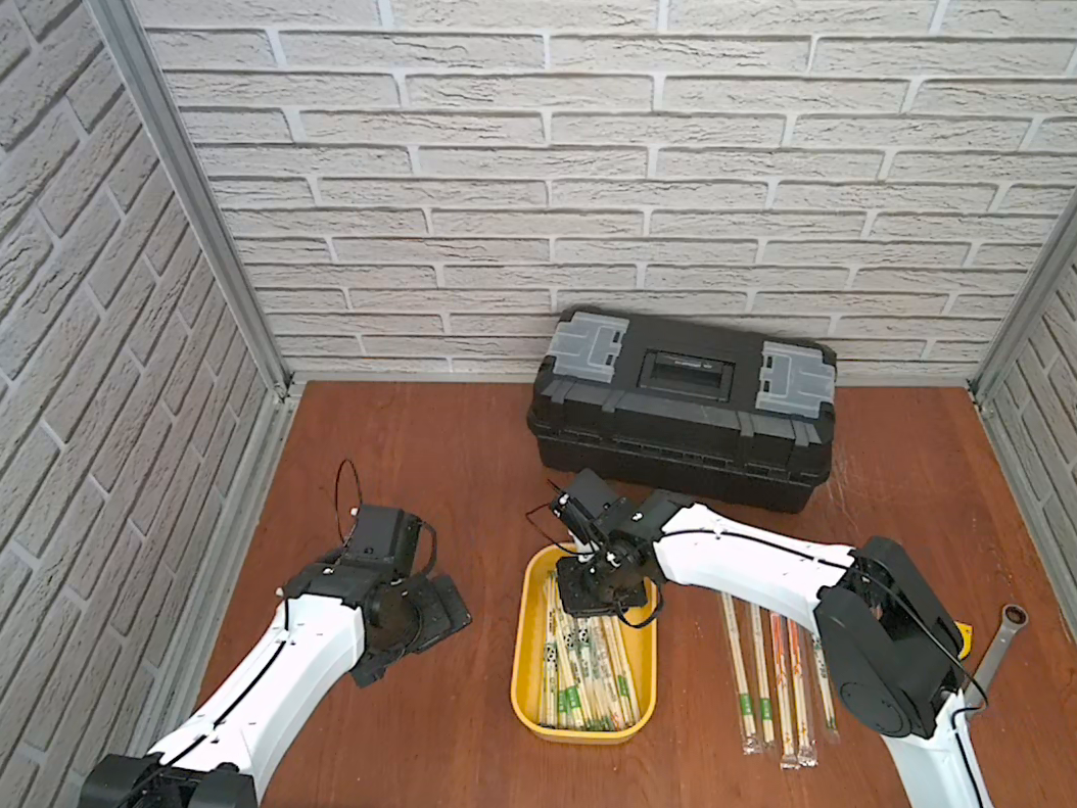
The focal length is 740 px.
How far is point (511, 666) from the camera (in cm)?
85.4
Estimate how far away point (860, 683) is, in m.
0.532
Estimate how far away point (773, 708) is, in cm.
88.7
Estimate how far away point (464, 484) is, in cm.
109.5
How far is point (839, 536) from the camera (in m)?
1.048
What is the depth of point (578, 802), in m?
0.824
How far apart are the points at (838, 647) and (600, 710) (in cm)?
41.1
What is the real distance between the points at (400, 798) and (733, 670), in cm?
41.6
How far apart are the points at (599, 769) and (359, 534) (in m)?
0.393
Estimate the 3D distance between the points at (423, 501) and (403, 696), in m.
0.292
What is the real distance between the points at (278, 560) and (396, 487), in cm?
18.9
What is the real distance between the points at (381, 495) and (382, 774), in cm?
39.7
